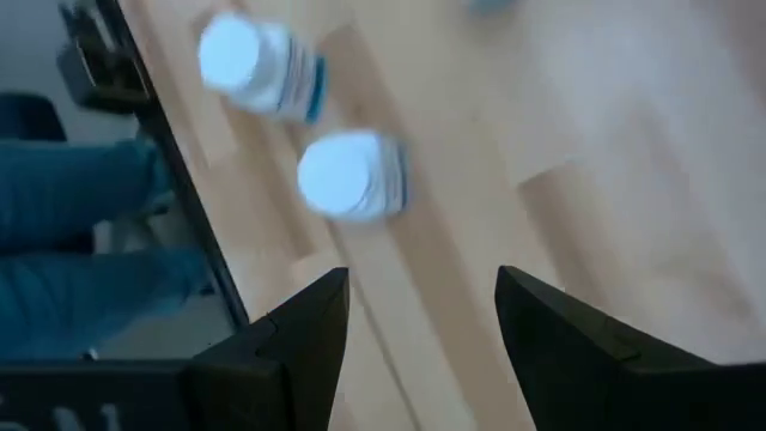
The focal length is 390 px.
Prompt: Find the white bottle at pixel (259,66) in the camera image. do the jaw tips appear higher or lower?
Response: Lower.

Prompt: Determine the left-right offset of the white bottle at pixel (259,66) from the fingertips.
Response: 0.081 metres left.

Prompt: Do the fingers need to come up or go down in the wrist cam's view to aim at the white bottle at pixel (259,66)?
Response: Up.

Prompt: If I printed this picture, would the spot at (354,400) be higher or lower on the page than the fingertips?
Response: Lower.

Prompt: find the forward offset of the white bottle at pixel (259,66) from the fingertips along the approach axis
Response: Approximately 0.127 metres.

